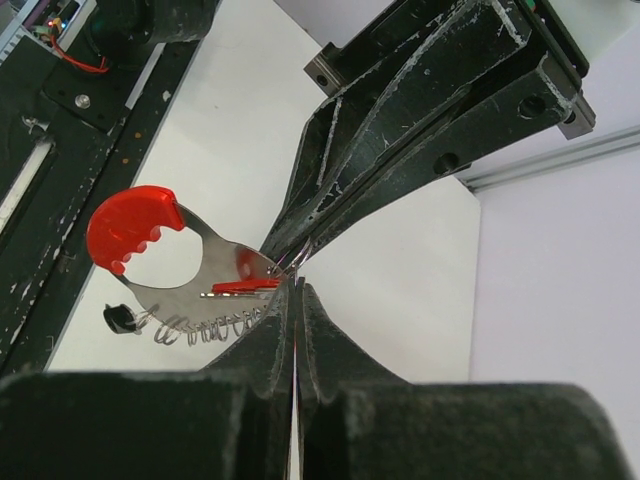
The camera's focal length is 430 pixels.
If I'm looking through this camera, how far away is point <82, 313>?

40.0 cm.

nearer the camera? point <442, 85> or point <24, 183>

Point <442, 85>.

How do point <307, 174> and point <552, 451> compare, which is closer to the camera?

Point <552, 451>.

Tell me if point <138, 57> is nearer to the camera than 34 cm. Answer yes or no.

No.

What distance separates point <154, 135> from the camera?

48.4 cm.

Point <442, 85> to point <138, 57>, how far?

41.3 cm.

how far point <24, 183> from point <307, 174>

32.3 cm.

